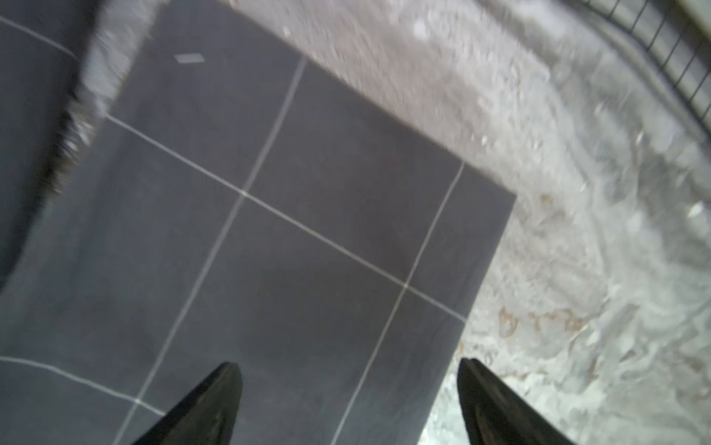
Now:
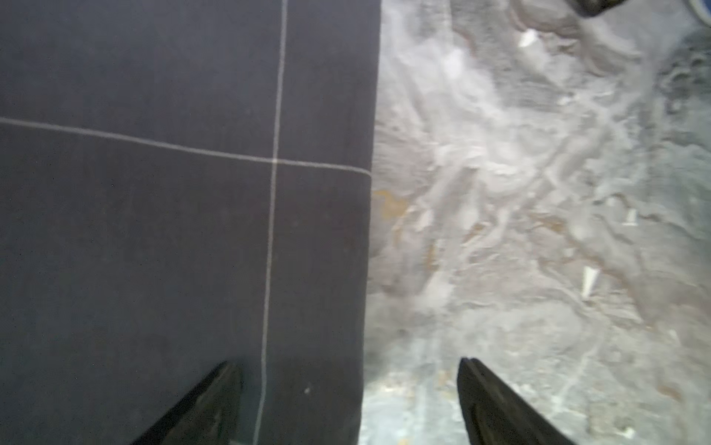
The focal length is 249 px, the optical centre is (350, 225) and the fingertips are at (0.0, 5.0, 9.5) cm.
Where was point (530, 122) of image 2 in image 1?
[685, 278]
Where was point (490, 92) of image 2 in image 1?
[658, 249]
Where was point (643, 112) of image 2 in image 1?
out of view
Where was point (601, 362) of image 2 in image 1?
out of view
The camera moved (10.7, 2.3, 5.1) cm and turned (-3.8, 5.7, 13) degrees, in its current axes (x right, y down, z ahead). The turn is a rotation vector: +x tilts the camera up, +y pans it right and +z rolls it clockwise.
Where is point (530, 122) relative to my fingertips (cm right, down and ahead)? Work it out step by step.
Match in image 1: (685, 278)
Lens distortion: small
Corrected for the turn = (685, 278) rotated by (3.8, -5.7, -13) degrees = (624, 191)
Disparity in x = 624 - 530 = 94 px
Pixels from centre = 624 - 350 = 274 px
Depth = (focal length * move right - pixels from centre * move ahead) / disparity = (249 * 10.7 - 274 * 5.1) / 94 = (2664.3 - 1397.4) / 94 = 1266.9 / 94 = 13.5 cm
Right of the camera ≈ 9.8 cm
Down from the camera ≈ -5.2 cm
Offset = (right, down, depth) - fingertips = (9.8, -5.2, 13.5) - (0.0, 5.0, 9.5) = (9.8, -10.2, 4.0) cm
Between the fingers? no
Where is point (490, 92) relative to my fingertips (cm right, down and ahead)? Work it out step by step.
Match in image 1: (658, 249)
Lens distortion: small
Corrected for the turn = (658, 249) rotated by (3.8, -5.7, -13) degrees = (599, 171)
Disparity in x = 599 - 490 = 109 px
Pixels from centre = 599 - 350 = 249 px
Depth = (focal length * move right - pixels from centre * move ahead) / disparity = (249 * 10.7 - 249 * 5.1) / 109 = (2664.3 - 1269.9) / 109 = 1394.4 / 109 = 12.8 cm
Right of the camera ≈ 7.2 cm
Down from the camera ≈ -6.4 cm
Offset = (right, down, depth) - fingertips = (7.2, -6.4, 12.8) - (0.0, 5.0, 9.5) = (7.2, -11.4, 3.3) cm
Between the fingers? no
